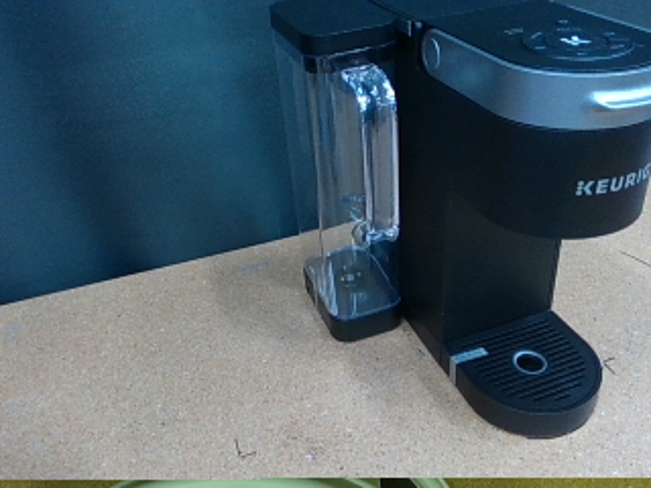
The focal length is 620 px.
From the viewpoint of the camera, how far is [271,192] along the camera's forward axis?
30.08 inches

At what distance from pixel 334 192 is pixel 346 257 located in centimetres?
7.7

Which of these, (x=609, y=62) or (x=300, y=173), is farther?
(x=300, y=173)

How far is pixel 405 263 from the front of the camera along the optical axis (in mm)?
595

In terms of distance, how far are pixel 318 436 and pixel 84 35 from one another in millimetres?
439

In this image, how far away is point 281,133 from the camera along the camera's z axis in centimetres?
73.0

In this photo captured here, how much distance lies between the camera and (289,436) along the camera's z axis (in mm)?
532

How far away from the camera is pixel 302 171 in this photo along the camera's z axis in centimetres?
57.0

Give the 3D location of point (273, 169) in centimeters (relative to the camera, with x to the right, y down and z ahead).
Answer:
(-7.5, -8.9, 75.0)

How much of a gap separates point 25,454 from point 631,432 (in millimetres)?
509

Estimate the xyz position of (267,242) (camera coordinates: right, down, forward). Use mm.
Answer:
(-87, -1, 788)

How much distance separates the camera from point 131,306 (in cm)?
69.5

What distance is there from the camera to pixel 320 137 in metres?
0.501

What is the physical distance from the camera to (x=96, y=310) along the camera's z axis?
0.694 m

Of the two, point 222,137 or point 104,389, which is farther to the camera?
point 222,137

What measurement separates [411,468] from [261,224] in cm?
38.2

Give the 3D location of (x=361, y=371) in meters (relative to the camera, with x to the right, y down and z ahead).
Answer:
(0.024, 0.121, 0.591)

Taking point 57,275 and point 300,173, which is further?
point 57,275

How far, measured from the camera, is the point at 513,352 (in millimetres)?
558

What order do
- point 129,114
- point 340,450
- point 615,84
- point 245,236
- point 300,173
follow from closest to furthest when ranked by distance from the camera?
1. point 615,84
2. point 340,450
3. point 300,173
4. point 129,114
5. point 245,236

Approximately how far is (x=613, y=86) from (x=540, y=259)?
0.754 feet

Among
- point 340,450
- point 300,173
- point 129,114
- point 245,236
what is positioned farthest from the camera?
point 245,236

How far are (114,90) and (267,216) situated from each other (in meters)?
0.231
